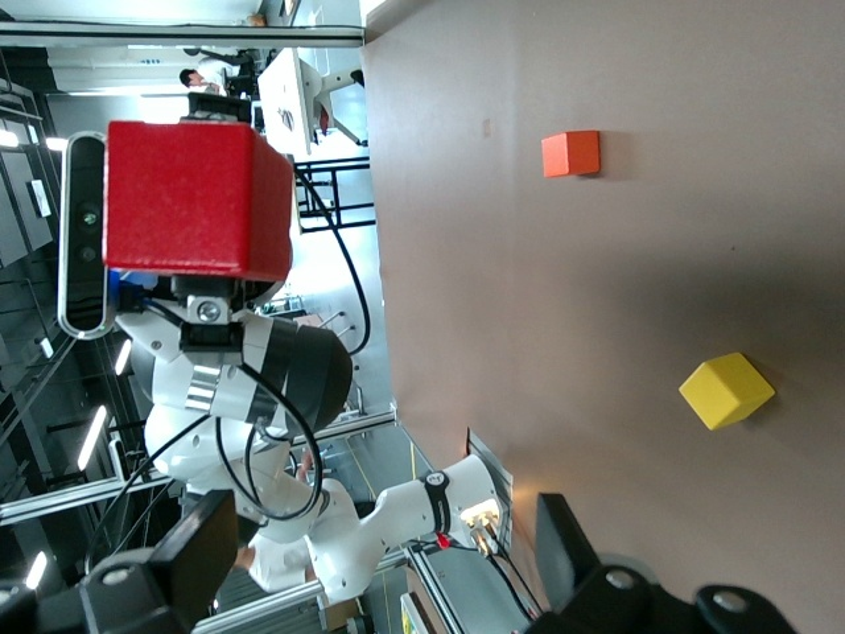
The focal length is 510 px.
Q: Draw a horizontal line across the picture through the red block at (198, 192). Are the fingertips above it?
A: no
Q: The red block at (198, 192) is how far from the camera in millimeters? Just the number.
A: 170
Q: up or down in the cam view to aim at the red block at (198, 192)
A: up
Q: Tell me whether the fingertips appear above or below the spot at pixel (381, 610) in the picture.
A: above
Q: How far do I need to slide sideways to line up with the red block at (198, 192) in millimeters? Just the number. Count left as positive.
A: +65
